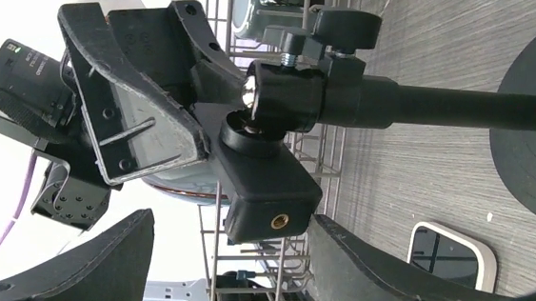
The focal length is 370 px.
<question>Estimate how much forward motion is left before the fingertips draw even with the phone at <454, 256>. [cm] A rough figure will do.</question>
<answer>Approximately 4 centimeters.</answer>
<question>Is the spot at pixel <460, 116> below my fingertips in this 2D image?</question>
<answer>No.</answer>
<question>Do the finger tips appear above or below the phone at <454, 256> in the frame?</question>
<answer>Above.</answer>
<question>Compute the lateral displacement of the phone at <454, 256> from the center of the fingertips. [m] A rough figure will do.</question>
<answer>0.15 meters to the right.</answer>
